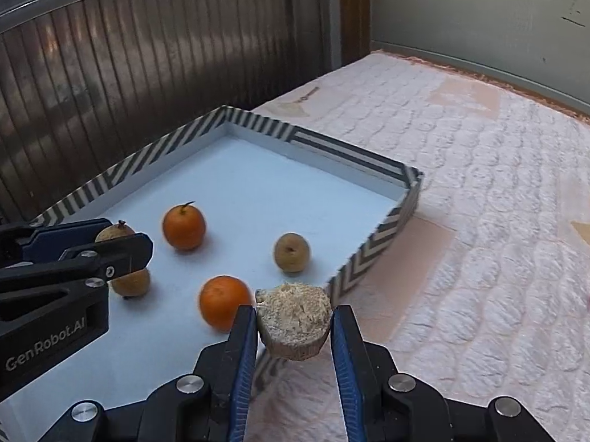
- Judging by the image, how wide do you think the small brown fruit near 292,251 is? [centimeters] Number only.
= 2.4
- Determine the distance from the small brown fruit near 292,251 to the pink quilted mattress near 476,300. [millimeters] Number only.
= 126
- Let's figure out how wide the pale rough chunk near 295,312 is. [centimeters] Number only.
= 2.4
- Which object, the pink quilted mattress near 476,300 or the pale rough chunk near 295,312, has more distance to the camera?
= pink quilted mattress
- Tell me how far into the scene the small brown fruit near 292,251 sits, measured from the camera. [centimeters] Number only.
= 21.7
